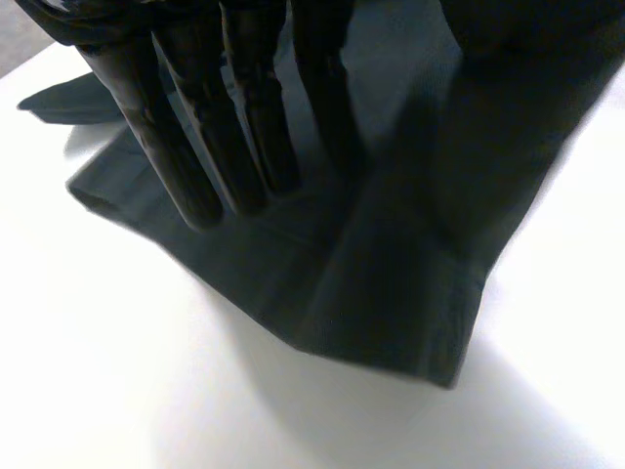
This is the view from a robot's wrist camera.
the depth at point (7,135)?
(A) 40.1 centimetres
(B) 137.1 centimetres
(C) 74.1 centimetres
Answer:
A
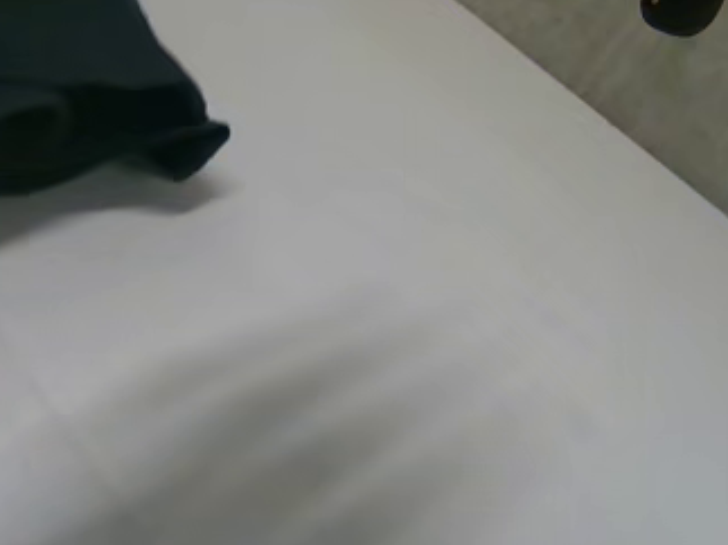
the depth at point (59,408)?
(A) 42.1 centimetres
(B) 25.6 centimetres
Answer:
B
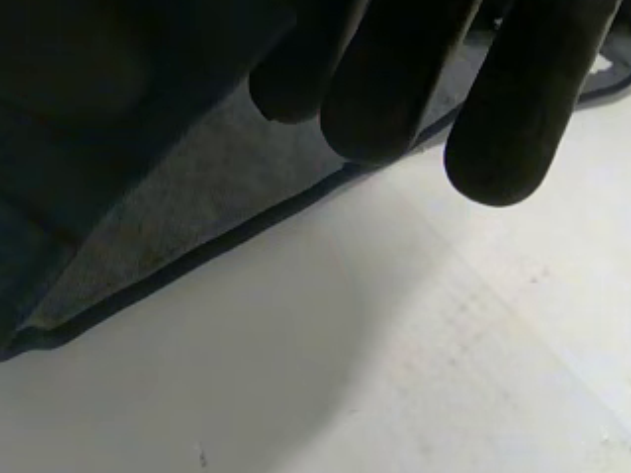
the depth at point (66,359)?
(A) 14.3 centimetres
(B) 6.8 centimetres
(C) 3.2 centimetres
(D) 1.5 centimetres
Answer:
A
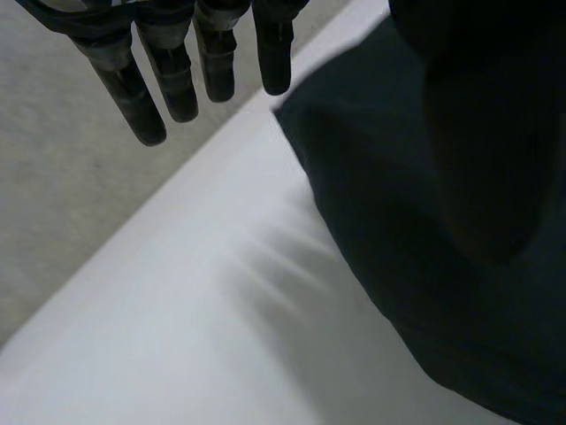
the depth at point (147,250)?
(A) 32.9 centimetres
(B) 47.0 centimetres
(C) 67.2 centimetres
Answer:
B
